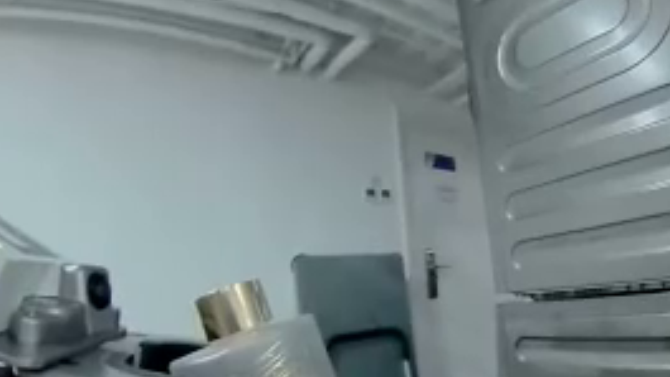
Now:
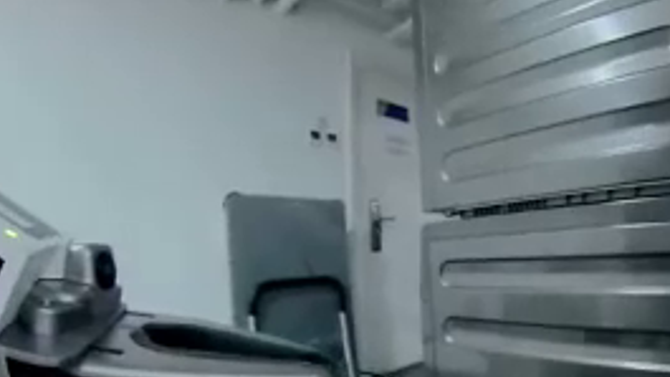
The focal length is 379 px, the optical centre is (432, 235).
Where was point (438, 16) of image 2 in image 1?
[498, 115]
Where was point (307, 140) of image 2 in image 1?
[362, 198]
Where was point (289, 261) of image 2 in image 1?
[355, 316]
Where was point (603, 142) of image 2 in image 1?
[655, 241]
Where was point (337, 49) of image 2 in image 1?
[384, 108]
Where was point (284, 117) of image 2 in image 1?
[339, 179]
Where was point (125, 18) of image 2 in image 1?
[185, 97]
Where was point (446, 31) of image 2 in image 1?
[506, 132]
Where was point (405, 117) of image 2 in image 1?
[454, 169]
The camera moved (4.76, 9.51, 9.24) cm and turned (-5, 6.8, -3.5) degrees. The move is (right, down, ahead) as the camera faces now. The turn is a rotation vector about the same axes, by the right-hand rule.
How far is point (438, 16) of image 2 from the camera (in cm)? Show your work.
Match in image 1: (498, 115)
Lens distortion: too large to triangulate
Estimated depth ≈ 61.4 cm
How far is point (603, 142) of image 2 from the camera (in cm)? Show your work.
Match in image 1: (655, 241)
Lens distortion: too large to triangulate
Estimated depth ≈ 44.2 cm
